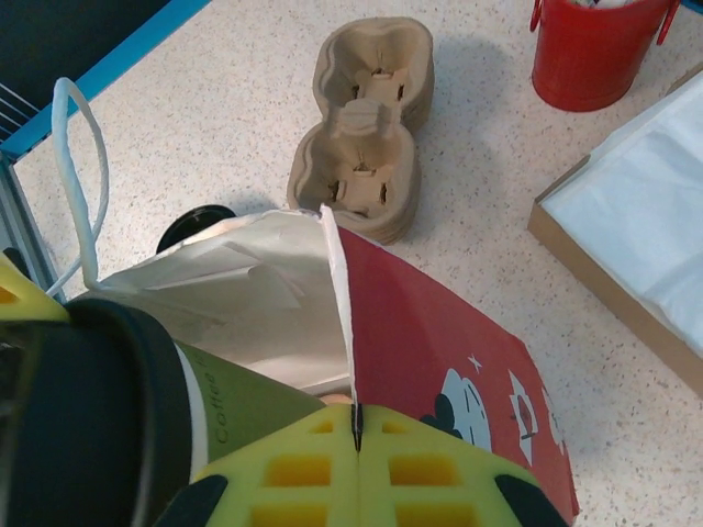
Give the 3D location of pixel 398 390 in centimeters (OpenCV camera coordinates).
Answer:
(1.0, 2.6, 9.1)

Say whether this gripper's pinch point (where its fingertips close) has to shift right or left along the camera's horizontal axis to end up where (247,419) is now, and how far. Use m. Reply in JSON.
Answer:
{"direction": "left", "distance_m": 0.027}

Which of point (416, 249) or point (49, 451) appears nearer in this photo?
point (49, 451)

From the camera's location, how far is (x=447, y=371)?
0.12 meters

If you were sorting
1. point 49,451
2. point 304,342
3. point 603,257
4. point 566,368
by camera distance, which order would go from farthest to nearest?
point 566,368 > point 603,257 > point 304,342 > point 49,451

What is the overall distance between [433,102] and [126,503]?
45.7 cm

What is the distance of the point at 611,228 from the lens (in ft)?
1.06

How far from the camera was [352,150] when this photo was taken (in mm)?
390

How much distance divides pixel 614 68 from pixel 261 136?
360mm

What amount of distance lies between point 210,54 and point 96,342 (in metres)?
0.59

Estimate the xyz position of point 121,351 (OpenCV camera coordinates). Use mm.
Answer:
(-50, 18, 92)

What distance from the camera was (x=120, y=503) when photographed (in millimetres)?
75

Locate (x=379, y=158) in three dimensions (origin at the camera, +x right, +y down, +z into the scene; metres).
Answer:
(0.024, -0.099, 0.390)

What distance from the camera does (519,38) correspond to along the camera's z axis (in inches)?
17.84

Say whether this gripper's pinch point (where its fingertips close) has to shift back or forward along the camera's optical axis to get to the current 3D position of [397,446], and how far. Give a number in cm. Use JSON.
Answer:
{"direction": "back", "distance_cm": 2.1}

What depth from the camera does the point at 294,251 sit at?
11.3 centimetres

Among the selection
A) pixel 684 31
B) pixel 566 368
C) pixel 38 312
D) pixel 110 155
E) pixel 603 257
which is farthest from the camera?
pixel 110 155

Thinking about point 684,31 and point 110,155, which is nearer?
point 684,31

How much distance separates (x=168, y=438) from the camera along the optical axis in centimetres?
8.2

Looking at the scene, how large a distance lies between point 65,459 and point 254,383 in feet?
0.17

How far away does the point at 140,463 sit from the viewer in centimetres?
7.9

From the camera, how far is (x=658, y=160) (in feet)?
1.09

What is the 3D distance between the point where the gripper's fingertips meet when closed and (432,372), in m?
0.03

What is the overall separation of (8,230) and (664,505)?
2.505 ft

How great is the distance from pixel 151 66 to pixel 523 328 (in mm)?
598

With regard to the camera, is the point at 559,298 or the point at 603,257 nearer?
the point at 603,257

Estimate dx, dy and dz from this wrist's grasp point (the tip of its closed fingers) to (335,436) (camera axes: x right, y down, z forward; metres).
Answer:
(-0.004, -0.005, -0.017)
